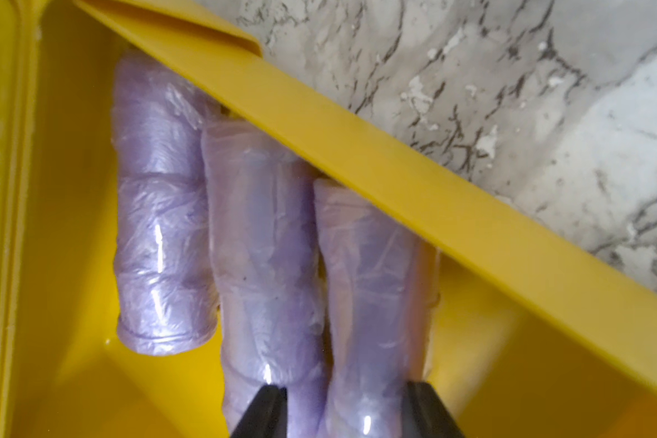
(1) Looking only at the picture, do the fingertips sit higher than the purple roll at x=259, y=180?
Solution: no
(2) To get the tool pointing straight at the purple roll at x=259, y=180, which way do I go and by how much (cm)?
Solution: left 2.1 centimeters and up 4.6 centimeters
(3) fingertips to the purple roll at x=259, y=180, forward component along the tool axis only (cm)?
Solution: 3.0 centimeters
